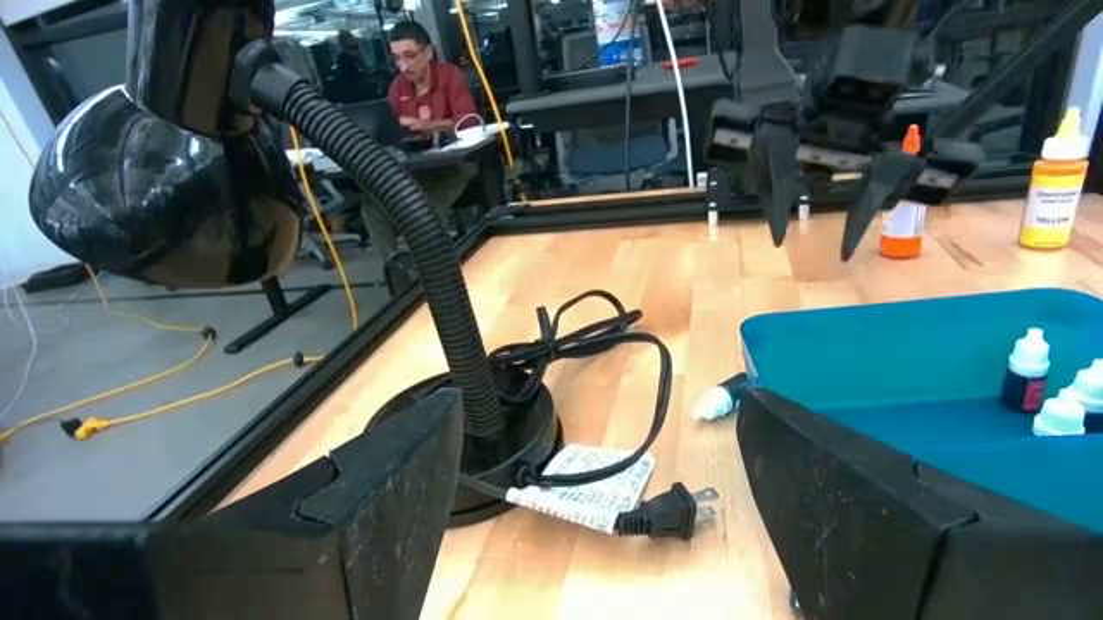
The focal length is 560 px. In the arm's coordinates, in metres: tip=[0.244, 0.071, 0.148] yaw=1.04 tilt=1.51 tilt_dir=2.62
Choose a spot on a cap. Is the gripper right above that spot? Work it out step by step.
Cap: pixel (1059, 421)
Spot straight below the gripper: below the image
Offset right in the image: about 0.213 m
Offset up in the image: about 0.131 m
Image right, in the arm's axes = (cos(yaw), sin(yaw)) = (cos(1.04), sin(1.04)) = (0.506, 0.862)
Image up, in the arm's axes = (-sin(yaw), cos(yaw)) = (-0.862, 0.506)
Move = offset right * image right + offset up * image up = 0.213 * (0.506, 0.862) + 0.131 * (-0.862, 0.506) = (-0.005, 0.250) m
New position = tip + move = (0.244, 0.071) + (-0.005, 0.250) = (0.239, 0.321) m
Length of the move = sqrt((-0.005)^2 + 0.250^2) = 0.250 m
Lined up (within 0.02 m)? 0.250 >= 0.02, so no
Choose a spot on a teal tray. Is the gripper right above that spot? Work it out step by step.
Teal tray: pixel (893, 367)
Spot straight below the gripper: below the image
Offset right in the image: about 0.172 m
Offset up in the image: about 0.197 m
Image right, in the arm's axes = (cos(yaw), sin(yaw)) = (cos(1.04), sin(1.04)) = (0.506, 0.862)
Image up, in the arm's axes = (-sin(yaw), cos(yaw)) = (-0.862, 0.506)
Move = offset right * image right + offset up * image up = 0.172 * (0.506, 0.862) + 0.197 * (-0.862, 0.506) = (-0.083, 0.248) m
New position = tip + move = (0.244, 0.071) + (-0.083, 0.248) = (0.161, 0.319) m
Length of the move = sqrt((-0.083)^2 + 0.248^2) = 0.262 m
Lined up (within 0.02 m)? 0.262 >= 0.02, so no
